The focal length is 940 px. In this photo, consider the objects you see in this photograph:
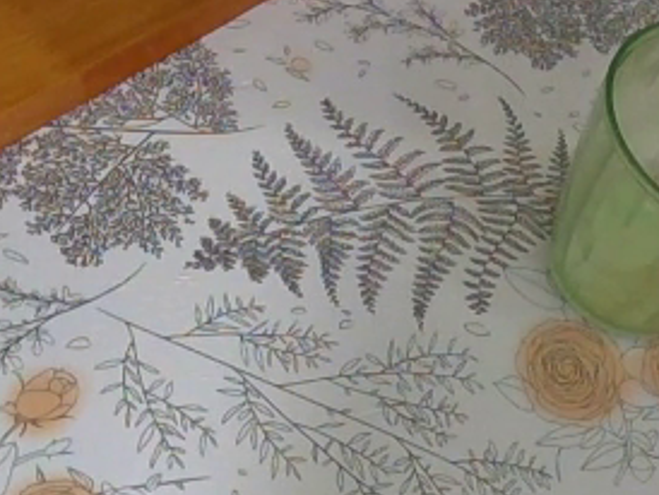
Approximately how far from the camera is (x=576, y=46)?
1.324 ft

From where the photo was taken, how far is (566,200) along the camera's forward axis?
310 mm

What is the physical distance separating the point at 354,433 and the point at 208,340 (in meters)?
0.058

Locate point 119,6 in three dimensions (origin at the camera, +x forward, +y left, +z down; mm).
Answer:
(362, 77, -90)

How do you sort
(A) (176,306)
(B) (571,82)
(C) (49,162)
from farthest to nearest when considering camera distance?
(B) (571,82)
(C) (49,162)
(A) (176,306)

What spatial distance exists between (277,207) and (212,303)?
45 mm

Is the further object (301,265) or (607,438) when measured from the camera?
(301,265)

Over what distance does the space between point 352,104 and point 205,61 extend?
0.059m

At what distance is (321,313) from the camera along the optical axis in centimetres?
32.6

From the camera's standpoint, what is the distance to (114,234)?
0.333 meters

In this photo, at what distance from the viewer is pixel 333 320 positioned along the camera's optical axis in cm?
32.6

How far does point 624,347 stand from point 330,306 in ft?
0.353

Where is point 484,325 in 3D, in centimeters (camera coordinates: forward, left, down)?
(33.1, -5.6, 2.8)

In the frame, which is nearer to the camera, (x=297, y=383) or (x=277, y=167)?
(x=297, y=383)

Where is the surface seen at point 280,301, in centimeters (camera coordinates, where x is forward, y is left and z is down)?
(32.7, 1.6, 1.9)

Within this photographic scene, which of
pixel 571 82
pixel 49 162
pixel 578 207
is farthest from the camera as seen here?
pixel 571 82

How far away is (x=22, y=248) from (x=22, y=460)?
0.241 ft

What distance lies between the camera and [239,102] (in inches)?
14.46

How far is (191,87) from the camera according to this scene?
1.208 feet

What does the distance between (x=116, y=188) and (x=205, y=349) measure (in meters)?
0.070

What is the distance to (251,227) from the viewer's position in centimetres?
34.0

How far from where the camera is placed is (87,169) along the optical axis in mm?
345
